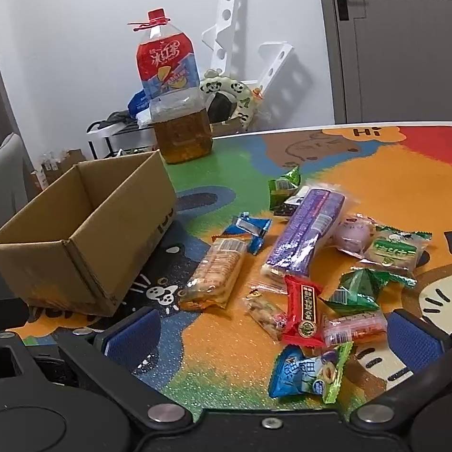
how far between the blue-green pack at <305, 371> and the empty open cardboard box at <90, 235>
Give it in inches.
8.7 in
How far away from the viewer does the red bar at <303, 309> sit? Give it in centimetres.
27.2 cm
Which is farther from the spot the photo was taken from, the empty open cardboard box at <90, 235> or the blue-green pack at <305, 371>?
the empty open cardboard box
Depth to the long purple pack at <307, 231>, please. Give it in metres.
0.334 m
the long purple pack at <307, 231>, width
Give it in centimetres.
4.1 cm
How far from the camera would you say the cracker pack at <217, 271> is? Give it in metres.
0.335 m
